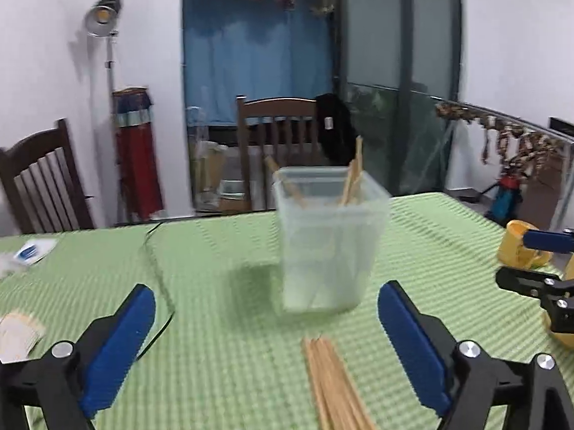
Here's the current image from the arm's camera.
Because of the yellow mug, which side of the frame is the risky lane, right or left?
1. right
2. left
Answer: 1
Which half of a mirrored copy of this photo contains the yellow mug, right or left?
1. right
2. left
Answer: 2
